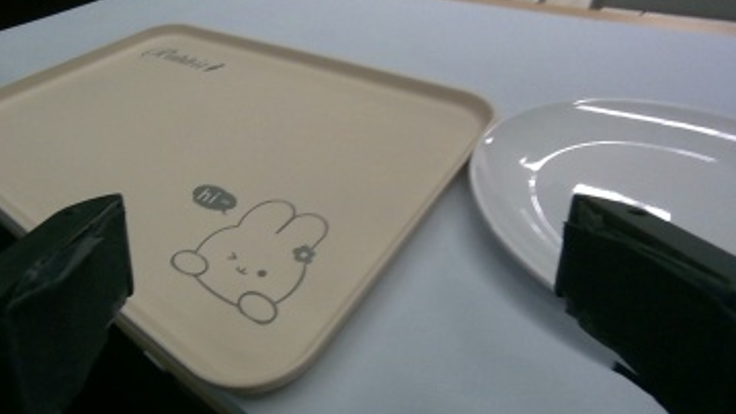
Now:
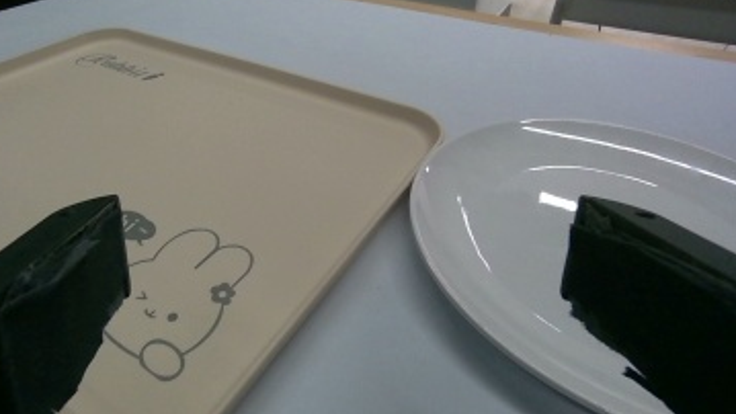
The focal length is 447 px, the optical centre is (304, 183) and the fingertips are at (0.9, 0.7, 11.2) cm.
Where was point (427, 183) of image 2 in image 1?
[488, 157]
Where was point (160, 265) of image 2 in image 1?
[245, 231]
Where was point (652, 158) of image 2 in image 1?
[710, 135]
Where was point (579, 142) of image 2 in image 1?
[634, 120]
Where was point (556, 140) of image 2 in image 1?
[611, 118]
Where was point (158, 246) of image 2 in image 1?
[241, 215]
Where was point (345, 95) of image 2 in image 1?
[398, 80]
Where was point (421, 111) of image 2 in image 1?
[472, 94]
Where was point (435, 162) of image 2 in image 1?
[494, 138]
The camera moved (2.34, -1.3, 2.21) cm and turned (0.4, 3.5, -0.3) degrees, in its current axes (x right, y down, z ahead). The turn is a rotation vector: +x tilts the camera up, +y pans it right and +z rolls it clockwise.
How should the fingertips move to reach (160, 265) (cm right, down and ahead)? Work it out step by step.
Same point in image 1: (245, 231)
Lens distortion: small
Corrected for the turn = (245, 231) rotated by (-0.4, -3.5, 0.3) degrees = (217, 234)
Parallax in x = 217 − 160 = 57 px
Pixels from centre = 217 − 304 = -87 px
Depth = (focal length × move right − pixels from centre × move ahead) ÷ parallax = (447 × 2.34 − (-87) × 2.21) ÷ 57 = (1045.98 − (-192.27)) ÷ 57 = 1238.25 ÷ 57 = 21.7 cm
Right of the camera = (x − centre x) × depth ÷ focal length = (160 − 304) × 21.7 ÷ 447 = -7.0 cm
Down from the camera = (y − centre y) × depth ÷ focal length = (265 − 183) × 21.7 ÷ 447 = 4.0 cm
From the fingertips = (right, down, depth) − fingertips = (-7.0, 4.0, 21.7) − (0.9, 0.7, 11.2) = (-7.9, 3.3, 10.5) cm
Between the fingers? no
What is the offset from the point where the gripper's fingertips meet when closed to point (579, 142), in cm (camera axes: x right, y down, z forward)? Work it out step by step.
Same point in image 1: (634, 120)
Lens distortion: small
Corrected for the turn = (634, 120) rotated by (-0.4, -3.5, 0.3) degrees = (594, 127)
Parallax in x = 594 − 579 = 15 px
Pixels from centre = 594 − 304 = 290 px
Depth = (focal length × move right − pixels from centre × move ahead) ÷ parallax = (447 × 2.34 − 290 × 2.21) ÷ 15 = (1045.98 − 640.9) ÷ 15 = 405.08 ÷ 15 = 27.0 cm
Right of the camera = (x − centre x) × depth ÷ focal length = (579 − 304) × 27.0 ÷ 447 = 16.6 cm
Down from the camera = (y − centre y) × depth ÷ focal length = (142 − 183) × 27.0 ÷ 447 = -2.5 cm
From the fingertips = (right, down, depth) − fingertips = (16.6, -2.5, 27.0) − (0.9, 0.7, 11.2) = (15.7, -3.2, 15.8) cm
Between the fingers? no
